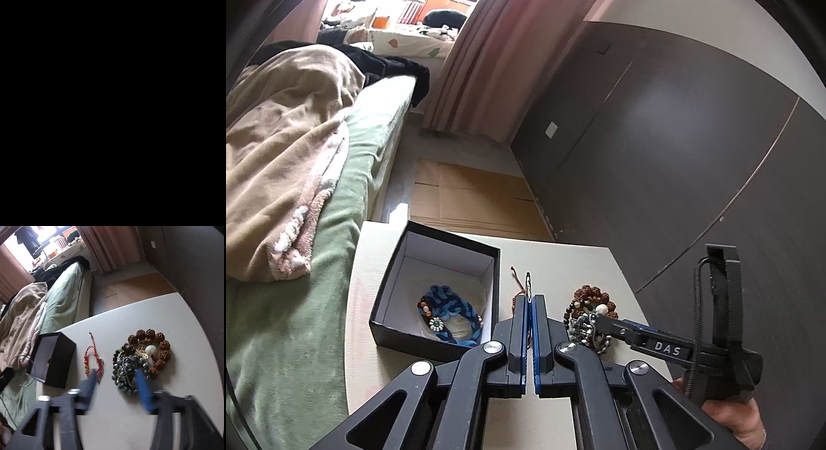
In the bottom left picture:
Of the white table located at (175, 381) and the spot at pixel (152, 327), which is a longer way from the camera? spot at pixel (152, 327)
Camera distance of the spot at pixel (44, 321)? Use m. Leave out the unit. 0.419
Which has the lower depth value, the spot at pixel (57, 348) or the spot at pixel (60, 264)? spot at pixel (57, 348)
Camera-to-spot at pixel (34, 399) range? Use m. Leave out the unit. 0.222
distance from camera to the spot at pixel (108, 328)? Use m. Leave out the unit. 0.240
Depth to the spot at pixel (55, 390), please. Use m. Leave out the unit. 0.210
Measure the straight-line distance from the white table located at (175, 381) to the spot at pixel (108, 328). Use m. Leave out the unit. 0.174
